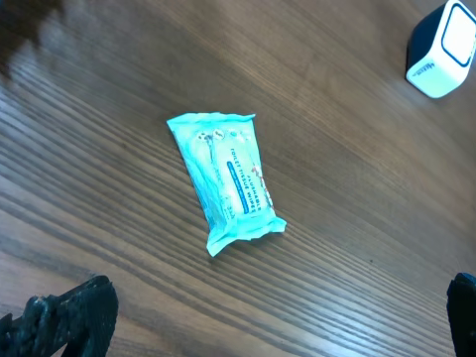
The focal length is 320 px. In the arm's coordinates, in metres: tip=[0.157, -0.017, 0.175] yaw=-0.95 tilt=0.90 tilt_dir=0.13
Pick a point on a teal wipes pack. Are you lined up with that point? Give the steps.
Teal wipes pack: at (215, 137)
Where the gripper would land if lowered vertically: (154, 284)
Gap right in the image ≈ 0.030 m
Gap up in the image ≈ 0.125 m
Image right, in the arm's axes = (cos(yaw), sin(yaw)) = (cos(-0.95), sin(-0.95)) = (0.582, -0.813)
Image up, in the arm's axes = (-sin(yaw), cos(yaw)) = (0.813, 0.582)
Move = gap right * image right + gap up * image up = 0.030 * (0.582, -0.813) + 0.125 * (0.813, 0.582) = (0.119, 0.048) m
Target = tip + move = (0.157, -0.017) + (0.119, 0.048) = (0.276, 0.031) m
Length of the move = sqrt(0.119^2 + 0.048^2) = 0.128 m
Lined up (within 0.02 m)? 0.128 >= 0.02, so no
